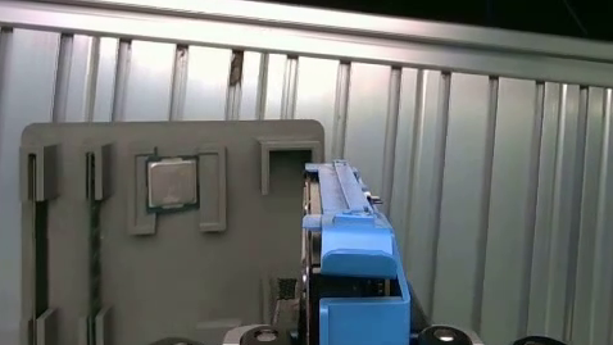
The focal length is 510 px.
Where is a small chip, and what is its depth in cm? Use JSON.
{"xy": [171, 175], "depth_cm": 34.4}
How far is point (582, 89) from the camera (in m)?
0.410
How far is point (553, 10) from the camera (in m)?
1.280
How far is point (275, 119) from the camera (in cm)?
36.6
